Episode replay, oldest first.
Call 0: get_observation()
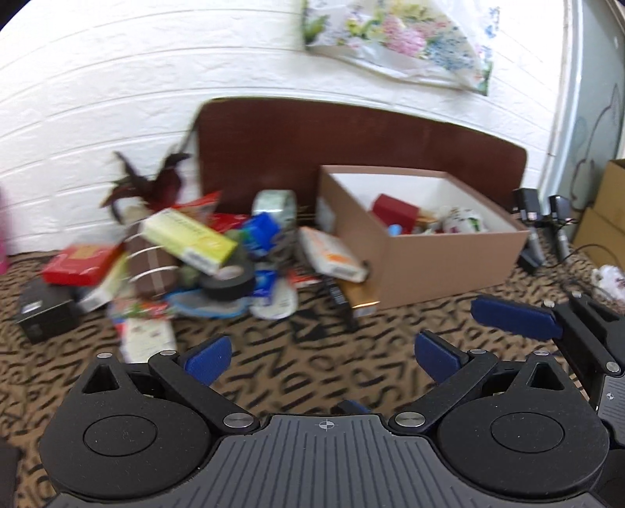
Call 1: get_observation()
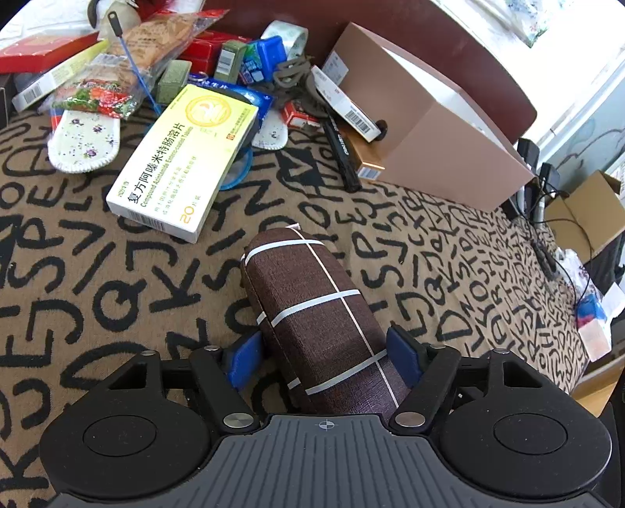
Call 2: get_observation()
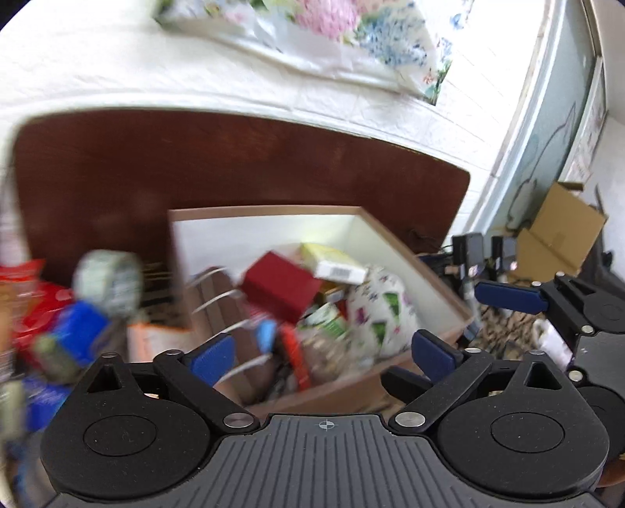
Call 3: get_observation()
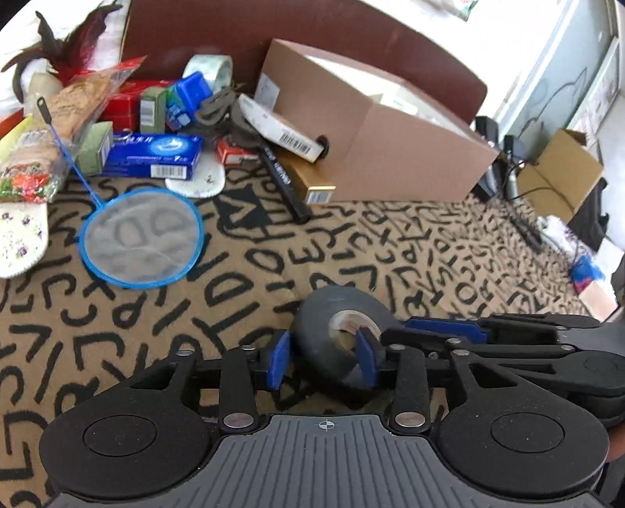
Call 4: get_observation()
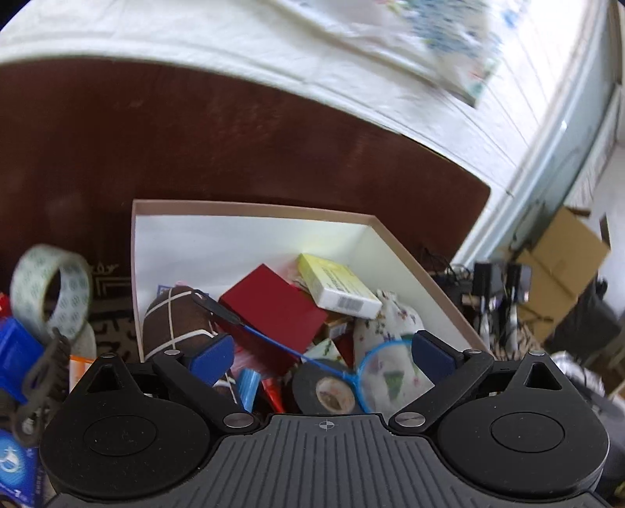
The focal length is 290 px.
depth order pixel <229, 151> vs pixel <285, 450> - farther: pixel <229, 151>
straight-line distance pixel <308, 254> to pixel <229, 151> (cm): 16.7
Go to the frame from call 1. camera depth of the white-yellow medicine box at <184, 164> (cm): 16.2
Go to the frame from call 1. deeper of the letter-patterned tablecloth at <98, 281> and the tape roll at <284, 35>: tape roll
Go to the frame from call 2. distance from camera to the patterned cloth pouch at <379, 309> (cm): 34.0
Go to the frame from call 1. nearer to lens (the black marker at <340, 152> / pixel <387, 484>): pixel <387, 484>
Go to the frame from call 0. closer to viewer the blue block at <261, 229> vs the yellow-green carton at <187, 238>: yellow-green carton
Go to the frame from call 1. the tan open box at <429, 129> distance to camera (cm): 25.6
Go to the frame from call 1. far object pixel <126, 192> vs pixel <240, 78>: pixel <240, 78>
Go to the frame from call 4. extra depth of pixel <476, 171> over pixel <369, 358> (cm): 27.3
